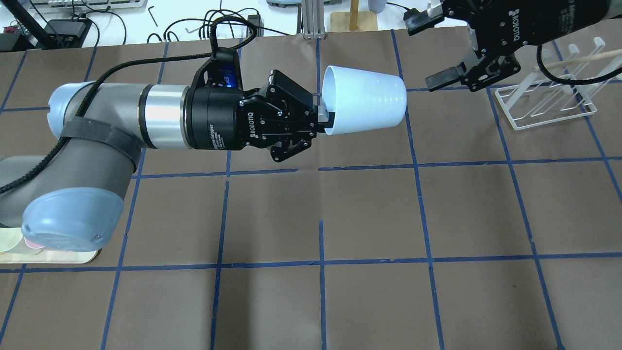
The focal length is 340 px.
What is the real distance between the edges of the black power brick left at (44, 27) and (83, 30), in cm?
12.6
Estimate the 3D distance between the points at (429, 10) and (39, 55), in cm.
129.3
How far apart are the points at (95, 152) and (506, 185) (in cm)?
85.6
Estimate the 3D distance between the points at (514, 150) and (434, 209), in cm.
27.3
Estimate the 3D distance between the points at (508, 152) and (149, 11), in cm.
132.1
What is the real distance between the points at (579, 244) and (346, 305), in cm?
55.1
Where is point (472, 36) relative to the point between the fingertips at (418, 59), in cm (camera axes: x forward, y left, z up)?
-1.9, -5.4, 1.9
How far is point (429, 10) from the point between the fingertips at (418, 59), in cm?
6.1
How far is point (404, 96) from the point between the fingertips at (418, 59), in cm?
6.3
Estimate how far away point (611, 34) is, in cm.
100.8
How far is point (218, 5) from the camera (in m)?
1.280
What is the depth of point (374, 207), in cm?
83.5
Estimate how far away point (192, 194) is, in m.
0.873
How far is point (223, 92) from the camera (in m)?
0.383
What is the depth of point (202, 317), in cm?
74.9
